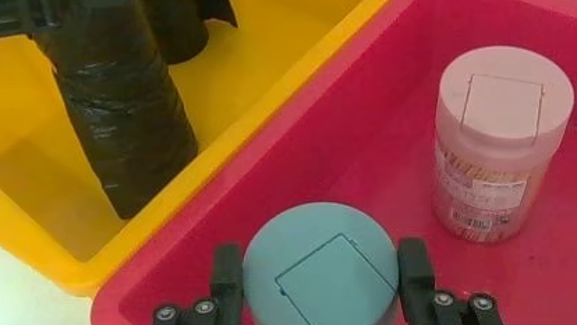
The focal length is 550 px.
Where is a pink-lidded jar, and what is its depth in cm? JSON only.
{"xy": [506, 98], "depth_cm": 20.7}
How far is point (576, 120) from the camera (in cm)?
28.7
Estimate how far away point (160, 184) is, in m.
0.277
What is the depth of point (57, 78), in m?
0.243
